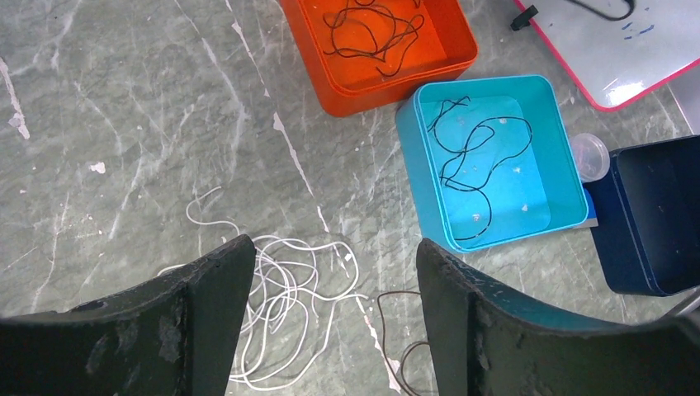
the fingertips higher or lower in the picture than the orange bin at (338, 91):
lower
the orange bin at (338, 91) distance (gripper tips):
9.6 inches
